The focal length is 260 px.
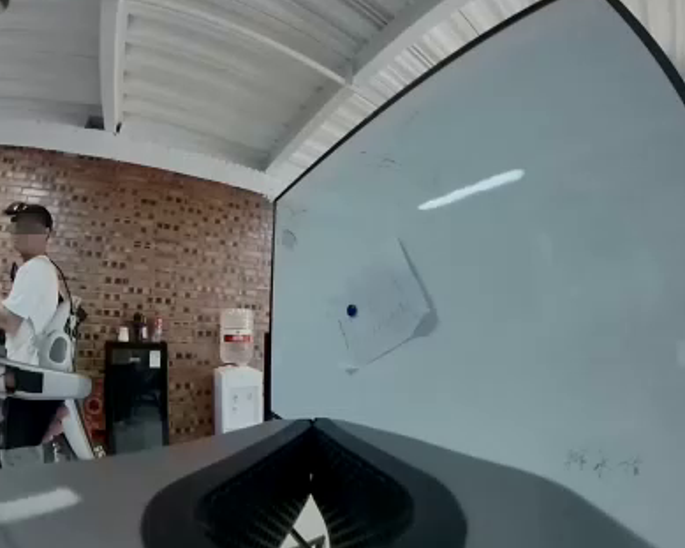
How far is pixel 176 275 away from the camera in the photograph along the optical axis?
1833mm

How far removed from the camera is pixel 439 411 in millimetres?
425

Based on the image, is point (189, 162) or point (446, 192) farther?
point (189, 162)

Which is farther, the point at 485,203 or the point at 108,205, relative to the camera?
the point at 108,205

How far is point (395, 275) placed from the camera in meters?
0.550

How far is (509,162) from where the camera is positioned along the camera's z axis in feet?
1.257

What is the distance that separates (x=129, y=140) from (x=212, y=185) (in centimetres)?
82.0

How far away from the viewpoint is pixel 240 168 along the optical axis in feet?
7.364

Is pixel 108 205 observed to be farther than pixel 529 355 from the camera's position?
Yes

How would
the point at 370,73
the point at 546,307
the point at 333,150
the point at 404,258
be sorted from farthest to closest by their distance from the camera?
the point at 370,73, the point at 333,150, the point at 404,258, the point at 546,307

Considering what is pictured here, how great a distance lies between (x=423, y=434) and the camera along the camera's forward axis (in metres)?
0.439

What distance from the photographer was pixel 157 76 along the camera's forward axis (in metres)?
1.334

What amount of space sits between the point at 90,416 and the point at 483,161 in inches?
99.35

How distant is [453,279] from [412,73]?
161.0cm

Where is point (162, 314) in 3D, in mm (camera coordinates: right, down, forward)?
(-1352, 297, 1725)

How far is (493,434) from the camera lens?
345 millimetres

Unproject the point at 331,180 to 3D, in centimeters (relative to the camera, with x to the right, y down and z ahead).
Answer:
(-2.8, -27.8, 77.4)

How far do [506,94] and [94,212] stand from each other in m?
2.391

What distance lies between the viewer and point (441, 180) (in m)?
0.487

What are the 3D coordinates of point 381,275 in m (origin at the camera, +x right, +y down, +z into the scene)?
(0.085, 0.004, 0.582)

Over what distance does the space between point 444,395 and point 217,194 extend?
2286 millimetres

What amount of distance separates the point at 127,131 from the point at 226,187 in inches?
39.27

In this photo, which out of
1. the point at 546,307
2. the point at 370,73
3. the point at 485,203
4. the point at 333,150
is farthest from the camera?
the point at 370,73
